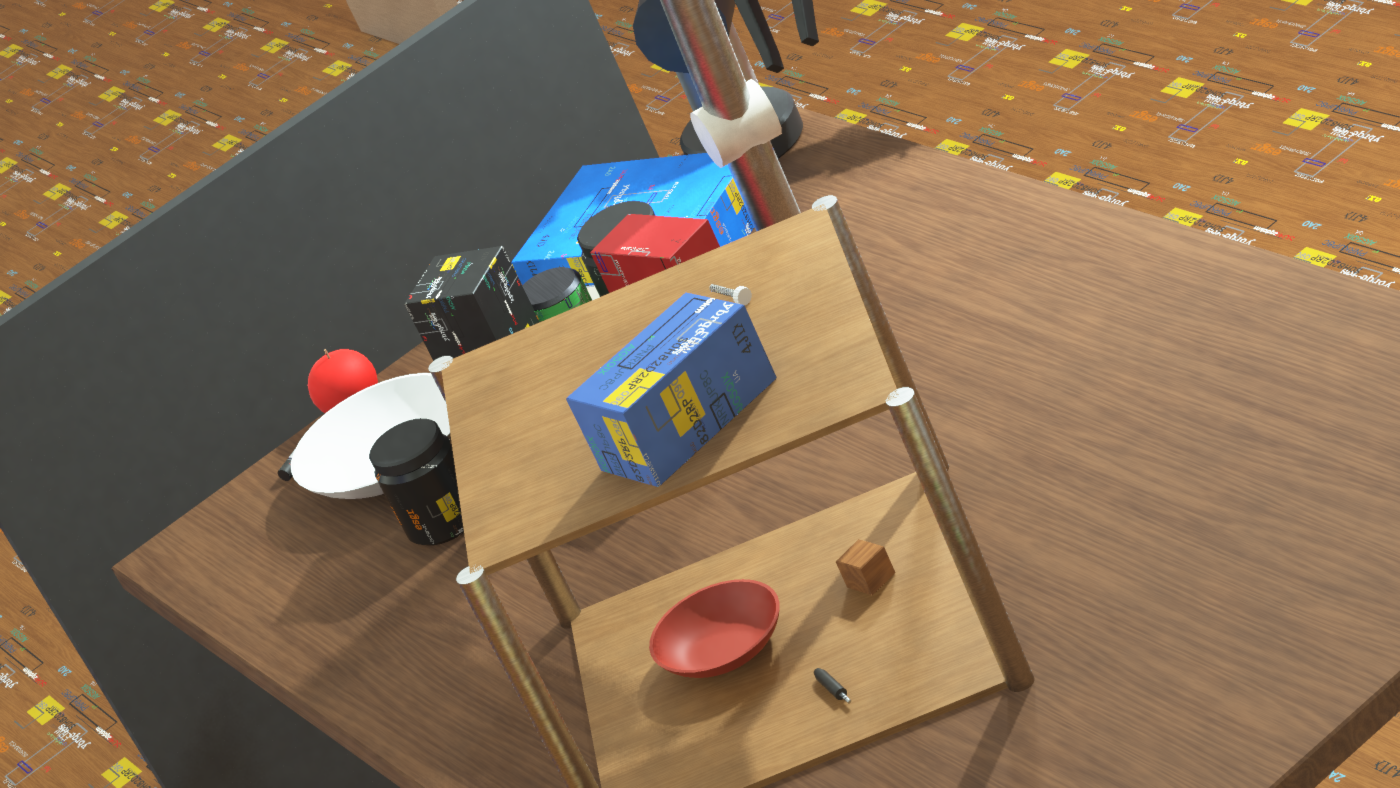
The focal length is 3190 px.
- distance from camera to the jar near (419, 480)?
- That's 9.4 ft.
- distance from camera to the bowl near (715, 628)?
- That's 8.6 ft.
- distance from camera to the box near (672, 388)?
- That's 7.5 ft.
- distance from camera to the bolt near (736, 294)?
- That's 8.1 ft.
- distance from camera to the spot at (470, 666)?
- That's 8.9 ft.
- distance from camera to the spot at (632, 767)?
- That's 8.2 ft.
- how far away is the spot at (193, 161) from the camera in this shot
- I'd say 19.8 ft.
